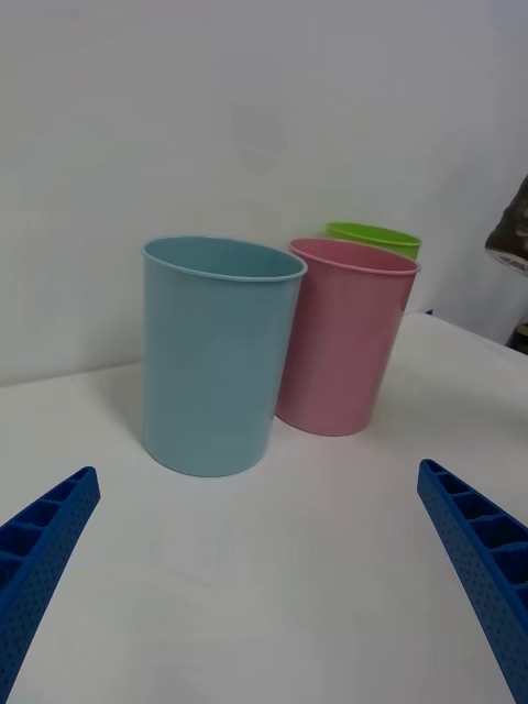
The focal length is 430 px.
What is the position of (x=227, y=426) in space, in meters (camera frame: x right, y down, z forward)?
(-0.033, 0.067, 0.406)

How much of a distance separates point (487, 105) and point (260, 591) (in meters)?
0.939

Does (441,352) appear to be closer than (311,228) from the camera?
No

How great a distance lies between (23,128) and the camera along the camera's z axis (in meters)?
0.423

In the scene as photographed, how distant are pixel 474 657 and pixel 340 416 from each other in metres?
0.260

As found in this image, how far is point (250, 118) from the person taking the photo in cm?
54.9

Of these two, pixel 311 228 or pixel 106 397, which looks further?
pixel 311 228

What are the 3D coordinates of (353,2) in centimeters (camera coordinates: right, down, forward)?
(12.0, -46.1, 56.1)

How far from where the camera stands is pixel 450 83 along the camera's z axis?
2.418ft

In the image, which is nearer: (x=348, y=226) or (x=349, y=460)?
(x=349, y=460)

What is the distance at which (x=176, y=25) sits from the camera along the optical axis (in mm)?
454

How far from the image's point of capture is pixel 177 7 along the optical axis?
44.8 centimetres

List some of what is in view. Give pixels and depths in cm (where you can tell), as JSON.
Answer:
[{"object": "pink bin", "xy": [347, 337], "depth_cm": 46.8}, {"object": "green bin", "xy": [374, 237]}, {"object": "light blue bin", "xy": [215, 352], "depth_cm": 37.2}]

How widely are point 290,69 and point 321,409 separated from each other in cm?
43.4

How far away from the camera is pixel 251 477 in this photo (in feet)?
1.429

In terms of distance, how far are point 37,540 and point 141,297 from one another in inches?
19.18

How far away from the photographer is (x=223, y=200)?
57.5cm

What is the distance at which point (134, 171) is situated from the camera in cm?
49.6
